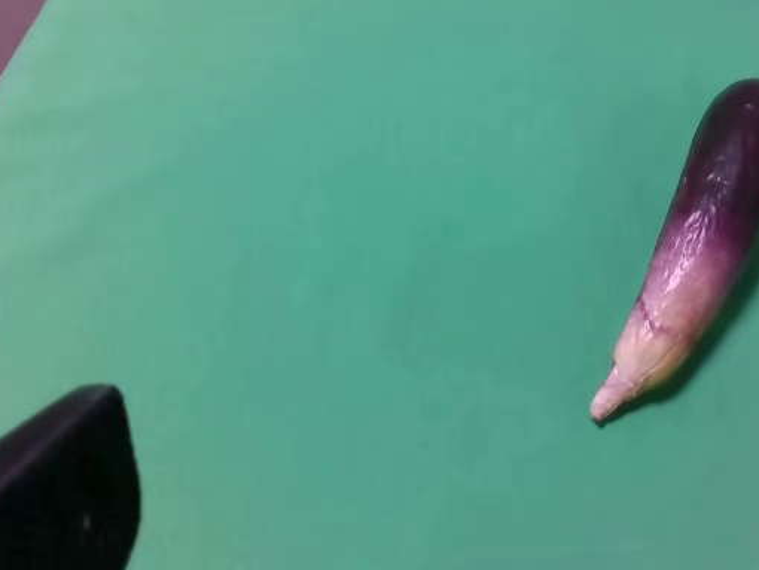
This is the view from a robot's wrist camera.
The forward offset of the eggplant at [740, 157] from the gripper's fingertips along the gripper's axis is twenty-five centimetres.
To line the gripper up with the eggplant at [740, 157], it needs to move eleven centimetres right.
